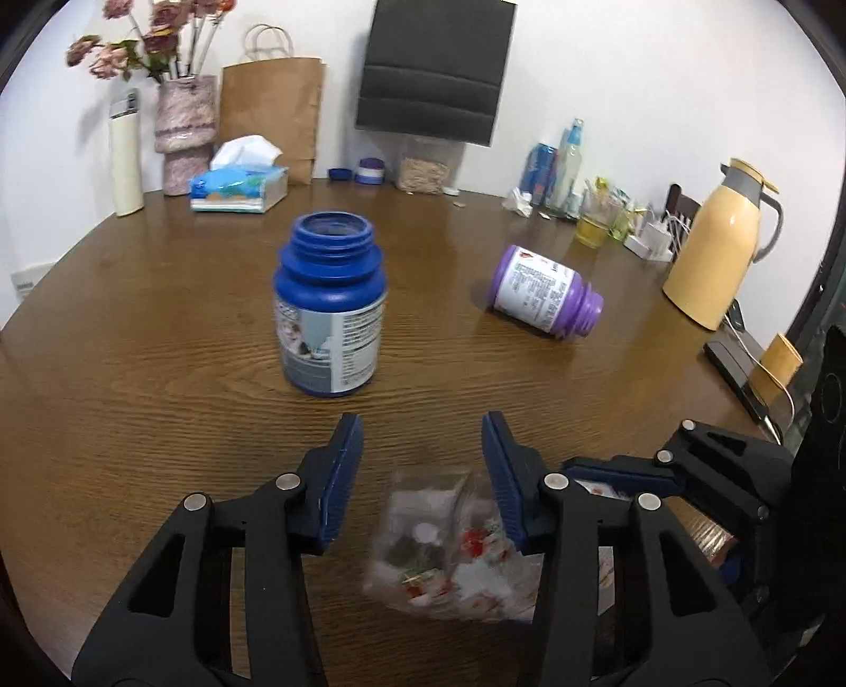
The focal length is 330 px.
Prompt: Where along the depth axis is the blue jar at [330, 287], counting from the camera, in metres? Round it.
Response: Estimated at 0.15 metres.

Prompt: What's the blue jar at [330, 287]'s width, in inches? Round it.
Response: 2 inches or so.

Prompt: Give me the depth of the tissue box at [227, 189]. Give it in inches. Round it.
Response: Roughly 15 inches.

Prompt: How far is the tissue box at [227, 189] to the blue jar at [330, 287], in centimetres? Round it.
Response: 37 centimetres or so.

